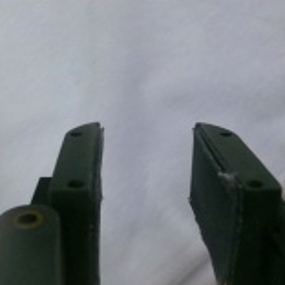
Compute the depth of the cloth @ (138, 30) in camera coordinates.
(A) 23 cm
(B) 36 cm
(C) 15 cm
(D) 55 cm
(A)
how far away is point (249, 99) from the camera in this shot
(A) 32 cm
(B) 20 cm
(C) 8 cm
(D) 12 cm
(B)
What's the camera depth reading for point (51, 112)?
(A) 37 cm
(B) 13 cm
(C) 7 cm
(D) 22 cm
(D)
